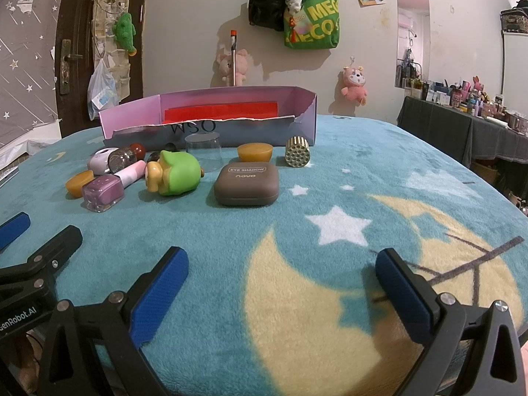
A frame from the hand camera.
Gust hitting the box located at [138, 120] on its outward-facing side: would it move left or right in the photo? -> right
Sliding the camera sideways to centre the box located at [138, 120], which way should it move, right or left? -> left
